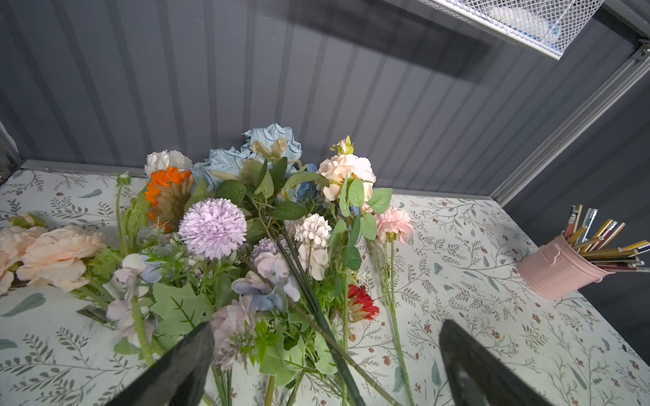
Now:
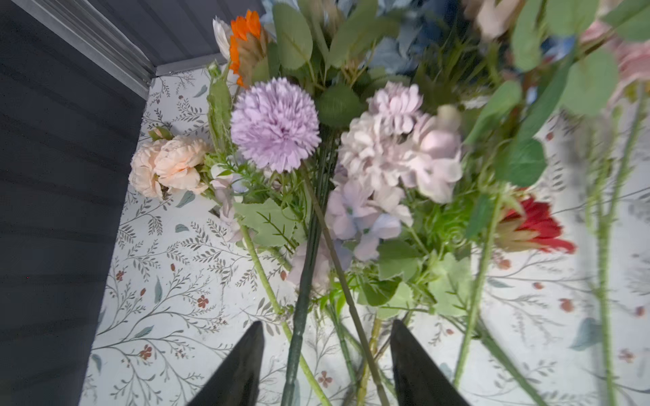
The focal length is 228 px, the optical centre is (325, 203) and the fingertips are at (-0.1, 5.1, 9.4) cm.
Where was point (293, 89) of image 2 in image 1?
[234, 206]
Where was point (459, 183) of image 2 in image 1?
[327, 269]
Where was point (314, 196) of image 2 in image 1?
[228, 285]
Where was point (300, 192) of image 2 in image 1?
[217, 280]
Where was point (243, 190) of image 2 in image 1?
[153, 280]
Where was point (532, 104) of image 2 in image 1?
[351, 231]
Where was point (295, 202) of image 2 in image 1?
[212, 287]
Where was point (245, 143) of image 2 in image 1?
[195, 234]
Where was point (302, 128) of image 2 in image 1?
[238, 229]
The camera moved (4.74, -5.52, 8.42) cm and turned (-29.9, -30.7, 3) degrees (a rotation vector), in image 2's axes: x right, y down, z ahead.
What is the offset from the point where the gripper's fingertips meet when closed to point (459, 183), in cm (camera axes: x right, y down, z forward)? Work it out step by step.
In image 1: (327, 269)
Lens distortion: small, but non-square pixels can throw off triangulation
Estimated depth ≈ 15.6 cm
Right of the camera = (x − centre x) × depth ÷ focal length = (459 − 325) × 15.6 ÷ 228 = 9.2 cm
Down from the camera = (y − centre y) × depth ÷ focal length = (183 − 203) × 15.6 ÷ 228 = -1.4 cm
From the fingertips = (right, down, depth) − fingertips = (9.2, -1.4, 15.6) − (-0.1, 5.1, 9.4) = (9.3, -6.5, 6.2) cm
If I closed now, would that point be between the fingertips? no
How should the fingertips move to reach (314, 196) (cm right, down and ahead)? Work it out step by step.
In image 1: (228, 285)
Lens distortion: small
With the camera's turn undone = (228, 285) rotated by (29.9, 30.7, -3) degrees = (360, 160)
Disparity in x = 360 − 314 = 46 px
Pixels from centre = 360 − 325 = 35 px
Depth = (focal length × move right − pixels from centre × move ahead) ÷ disparity = (228 × 4.74 − 35 × 8.42) ÷ 46 = (1080.72 − 294.7) ÷ 46 = 786.02 ÷ 46 = 17.1 cm
Right of the camera = (x − centre x) × depth ÷ focal length = (314 − 325) × 17.1 ÷ 228 = -0.8 cm
Down from the camera = (y − centre y) × depth ÷ focal length = (196 − 203) × 17.1 ÷ 228 = -0.5 cm
From the fingertips = (right, down, depth) − fingertips = (-0.8, -0.5, 17.1) − (-0.1, 5.1, 9.4) = (-0.7, -5.6, 7.7) cm
If I closed now, would that point be between the fingertips? no
